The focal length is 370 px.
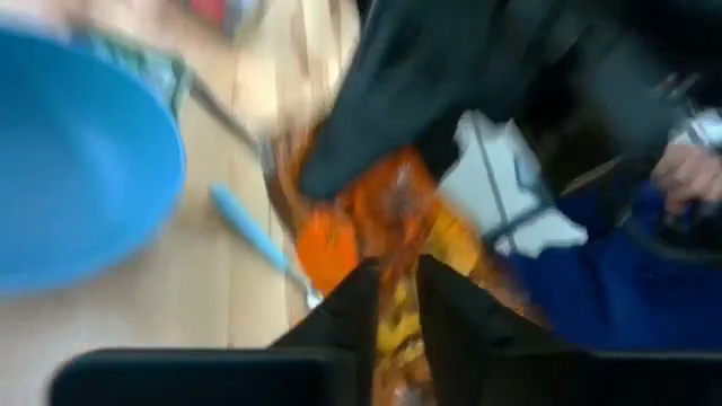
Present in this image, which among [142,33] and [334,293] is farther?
[142,33]

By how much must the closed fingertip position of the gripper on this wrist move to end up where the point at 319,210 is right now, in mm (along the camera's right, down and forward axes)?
(-25, -18, 13)

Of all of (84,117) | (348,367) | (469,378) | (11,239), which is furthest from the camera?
(84,117)

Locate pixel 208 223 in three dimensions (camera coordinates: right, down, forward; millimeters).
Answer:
(-120, 14, 281)

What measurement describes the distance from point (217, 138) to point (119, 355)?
30.9cm

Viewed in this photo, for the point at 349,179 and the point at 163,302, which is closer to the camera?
the point at 349,179

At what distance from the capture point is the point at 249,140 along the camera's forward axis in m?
0.336

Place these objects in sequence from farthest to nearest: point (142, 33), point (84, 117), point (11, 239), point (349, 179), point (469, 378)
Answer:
1. point (142, 33)
2. point (84, 117)
3. point (11, 239)
4. point (349, 179)
5. point (469, 378)

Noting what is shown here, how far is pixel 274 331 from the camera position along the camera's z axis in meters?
0.278

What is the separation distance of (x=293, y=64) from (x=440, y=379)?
0.400m

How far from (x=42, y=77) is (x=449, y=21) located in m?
0.247

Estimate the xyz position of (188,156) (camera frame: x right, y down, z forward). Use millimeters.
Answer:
(-142, -40, 294)

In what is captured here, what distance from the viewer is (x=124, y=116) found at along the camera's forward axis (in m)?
0.236

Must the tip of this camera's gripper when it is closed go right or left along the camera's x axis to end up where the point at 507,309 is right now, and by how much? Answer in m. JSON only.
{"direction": "right", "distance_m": 0.018}

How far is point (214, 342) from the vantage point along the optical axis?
0.250 metres

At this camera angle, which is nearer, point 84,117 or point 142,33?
point 84,117

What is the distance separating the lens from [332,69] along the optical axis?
0.453 meters

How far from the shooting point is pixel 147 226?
0.187m

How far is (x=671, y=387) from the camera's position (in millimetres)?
36

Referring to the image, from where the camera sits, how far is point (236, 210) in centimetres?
28.9

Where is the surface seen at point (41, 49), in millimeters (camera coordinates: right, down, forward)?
(-186, -91, 209)

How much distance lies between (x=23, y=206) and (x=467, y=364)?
26.2 cm

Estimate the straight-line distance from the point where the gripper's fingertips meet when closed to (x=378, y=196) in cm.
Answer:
2.7

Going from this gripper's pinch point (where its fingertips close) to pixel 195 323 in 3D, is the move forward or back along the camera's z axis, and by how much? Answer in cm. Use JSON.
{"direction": "forward", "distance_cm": 13.9}

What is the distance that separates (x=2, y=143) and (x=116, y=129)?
0.058 metres

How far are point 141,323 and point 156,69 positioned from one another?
0.184 meters

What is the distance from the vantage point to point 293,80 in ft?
1.324
